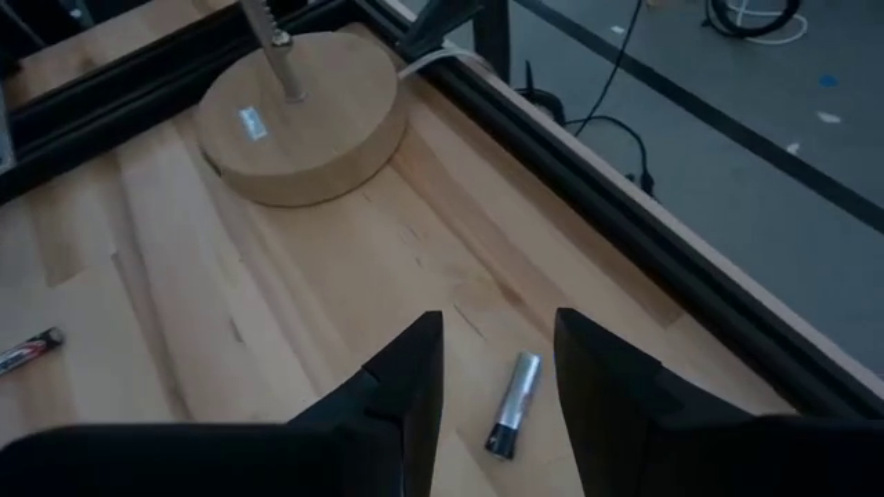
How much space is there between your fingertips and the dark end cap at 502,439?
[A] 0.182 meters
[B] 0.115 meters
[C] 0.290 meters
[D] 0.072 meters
[B]
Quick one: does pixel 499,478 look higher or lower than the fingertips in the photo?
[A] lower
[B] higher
[A]
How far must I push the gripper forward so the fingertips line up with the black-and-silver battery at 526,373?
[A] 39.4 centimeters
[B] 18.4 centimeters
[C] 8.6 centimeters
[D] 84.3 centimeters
[C]
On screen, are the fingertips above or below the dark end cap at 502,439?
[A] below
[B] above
[B]
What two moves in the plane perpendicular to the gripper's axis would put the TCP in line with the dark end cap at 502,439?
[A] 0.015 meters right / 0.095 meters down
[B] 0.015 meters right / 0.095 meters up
[A]
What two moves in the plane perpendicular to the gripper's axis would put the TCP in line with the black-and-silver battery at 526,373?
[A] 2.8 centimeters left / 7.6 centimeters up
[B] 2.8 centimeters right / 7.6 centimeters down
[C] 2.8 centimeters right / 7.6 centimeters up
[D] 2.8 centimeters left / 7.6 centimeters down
[B]
